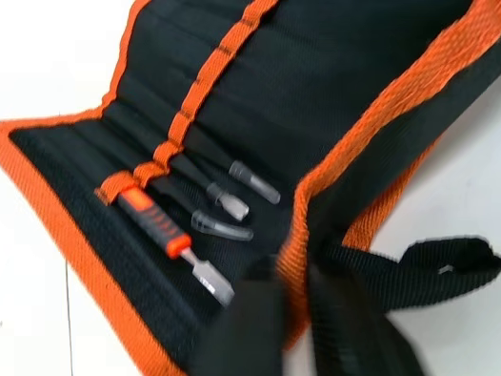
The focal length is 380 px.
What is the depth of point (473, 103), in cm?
11.7
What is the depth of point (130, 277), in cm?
13.7
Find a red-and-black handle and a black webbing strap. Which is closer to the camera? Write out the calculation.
Red-and-black handle: pixel (158, 224), depth ≈ 14.7 cm
Black webbing strap: pixel (429, 271), depth ≈ 9.7 cm
Depths: 9.7 < 14.7
Answer: black webbing strap
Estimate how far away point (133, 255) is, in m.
0.141
